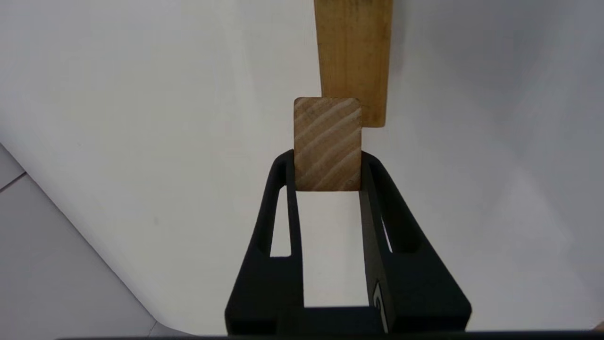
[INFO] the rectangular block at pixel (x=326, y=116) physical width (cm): 2.4
